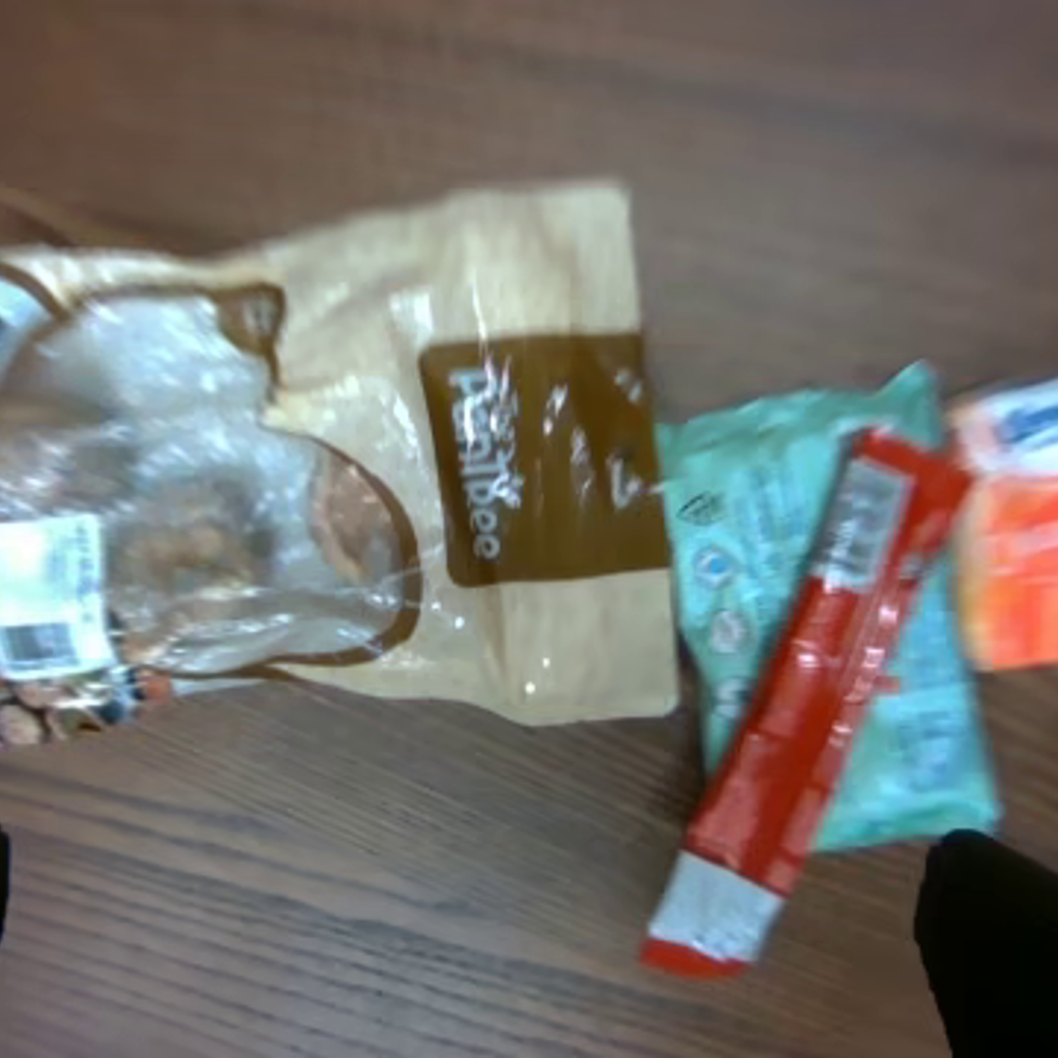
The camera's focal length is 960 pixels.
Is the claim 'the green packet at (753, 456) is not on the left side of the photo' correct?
yes
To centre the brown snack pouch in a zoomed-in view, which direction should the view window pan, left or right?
left
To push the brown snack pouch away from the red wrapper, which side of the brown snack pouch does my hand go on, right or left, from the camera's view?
right
